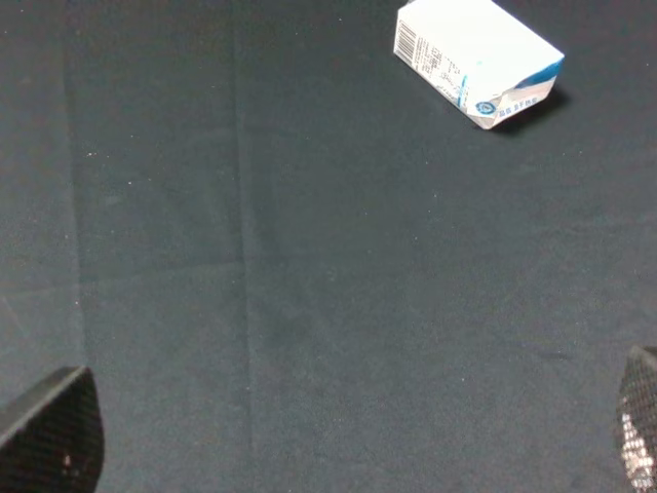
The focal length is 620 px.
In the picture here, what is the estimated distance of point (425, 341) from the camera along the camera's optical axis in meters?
0.375

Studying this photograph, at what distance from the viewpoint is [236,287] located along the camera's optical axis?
0.395 m

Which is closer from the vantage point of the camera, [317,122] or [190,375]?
[190,375]

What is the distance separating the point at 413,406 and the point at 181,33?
35.7 centimetres

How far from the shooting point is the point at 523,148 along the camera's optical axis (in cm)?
45.4

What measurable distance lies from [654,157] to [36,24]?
49.9 cm

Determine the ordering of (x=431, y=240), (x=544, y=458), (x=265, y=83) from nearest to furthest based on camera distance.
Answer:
(x=544, y=458), (x=431, y=240), (x=265, y=83)

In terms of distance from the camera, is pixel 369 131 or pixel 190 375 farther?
pixel 369 131

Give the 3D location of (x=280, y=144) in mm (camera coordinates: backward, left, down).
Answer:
(-457, 34, -72)

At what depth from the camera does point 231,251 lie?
0.409m

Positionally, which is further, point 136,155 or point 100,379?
point 136,155

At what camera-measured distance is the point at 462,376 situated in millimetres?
363

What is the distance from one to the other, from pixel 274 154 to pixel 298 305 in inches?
4.84

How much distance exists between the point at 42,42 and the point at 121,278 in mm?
244

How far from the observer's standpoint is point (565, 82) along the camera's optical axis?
0.489 meters

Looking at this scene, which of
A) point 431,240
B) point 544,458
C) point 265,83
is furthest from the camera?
point 265,83

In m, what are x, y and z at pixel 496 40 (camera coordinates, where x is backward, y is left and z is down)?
(-0.453, -0.121, -0.146)

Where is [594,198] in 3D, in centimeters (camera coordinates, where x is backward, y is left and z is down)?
(-43.0, -18.2, -3.0)

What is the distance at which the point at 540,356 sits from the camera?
1.212 ft

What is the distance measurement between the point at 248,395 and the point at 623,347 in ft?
0.727

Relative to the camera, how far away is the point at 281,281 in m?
0.397

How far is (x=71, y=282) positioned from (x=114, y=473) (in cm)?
12.5

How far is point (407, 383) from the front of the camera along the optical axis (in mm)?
361
